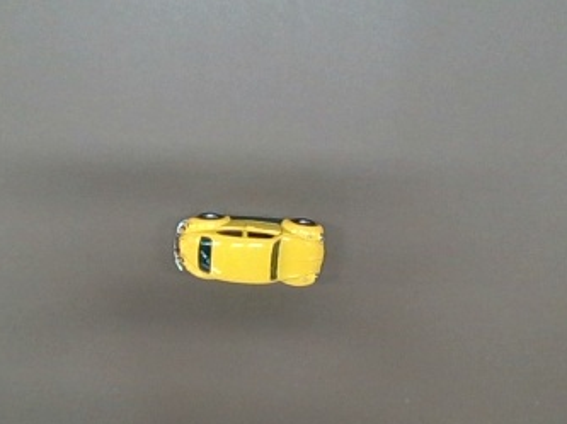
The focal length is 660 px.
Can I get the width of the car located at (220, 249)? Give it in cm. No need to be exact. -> 5
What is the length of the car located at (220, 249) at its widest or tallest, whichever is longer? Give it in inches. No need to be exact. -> 4
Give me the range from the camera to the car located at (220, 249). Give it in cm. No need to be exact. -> 47
